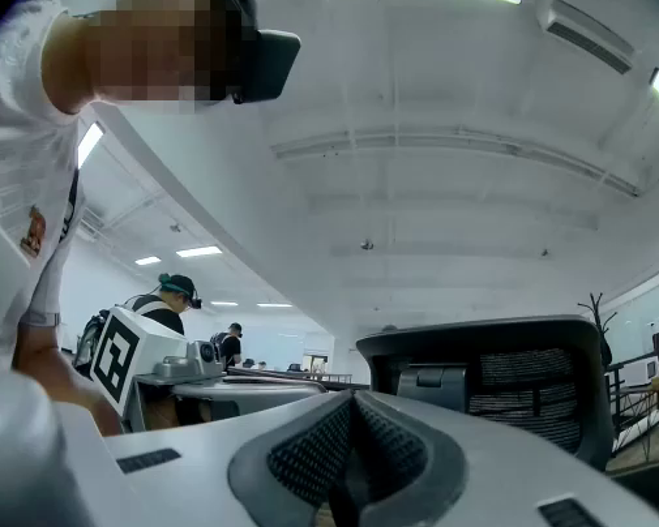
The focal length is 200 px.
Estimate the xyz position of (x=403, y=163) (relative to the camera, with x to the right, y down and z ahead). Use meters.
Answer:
(1.300, -1.845, 3.295)

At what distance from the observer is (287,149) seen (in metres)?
3.336

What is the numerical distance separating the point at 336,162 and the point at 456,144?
2.093 meters

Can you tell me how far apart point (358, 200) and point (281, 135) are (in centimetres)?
195.2

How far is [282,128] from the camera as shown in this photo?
3.044 metres

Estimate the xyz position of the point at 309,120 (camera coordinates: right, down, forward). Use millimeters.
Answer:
(-352, -2307, 2908)

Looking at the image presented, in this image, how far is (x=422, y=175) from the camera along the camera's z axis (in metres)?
3.413

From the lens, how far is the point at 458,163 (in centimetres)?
302.1

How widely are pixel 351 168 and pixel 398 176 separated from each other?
2.952ft

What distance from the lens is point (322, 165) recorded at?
3.581 metres

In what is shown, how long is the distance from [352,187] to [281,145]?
5.116ft

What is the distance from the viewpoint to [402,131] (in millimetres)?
2789

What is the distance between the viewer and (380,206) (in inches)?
165.20

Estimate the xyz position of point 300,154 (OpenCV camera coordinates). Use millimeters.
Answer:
(-531, -1945, 3378)

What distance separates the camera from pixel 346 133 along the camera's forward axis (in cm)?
300.0

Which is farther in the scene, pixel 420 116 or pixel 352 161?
pixel 352 161

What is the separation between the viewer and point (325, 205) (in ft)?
14.413

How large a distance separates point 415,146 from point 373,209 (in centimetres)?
161.7

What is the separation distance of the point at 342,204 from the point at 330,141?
141.7cm
